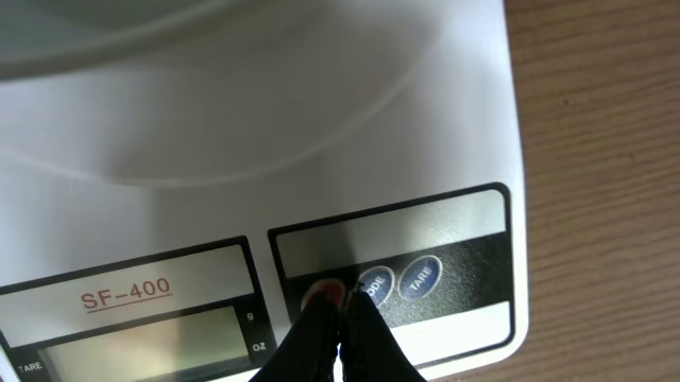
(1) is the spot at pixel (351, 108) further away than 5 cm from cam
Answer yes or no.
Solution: Yes.
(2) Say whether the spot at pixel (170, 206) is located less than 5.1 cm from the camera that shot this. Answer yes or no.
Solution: No.
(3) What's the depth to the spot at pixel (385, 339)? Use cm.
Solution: 6.8
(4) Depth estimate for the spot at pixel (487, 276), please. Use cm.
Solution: 10.4
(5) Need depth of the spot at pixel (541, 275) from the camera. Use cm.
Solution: 12.5
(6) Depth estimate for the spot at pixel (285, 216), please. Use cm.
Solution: 9.2
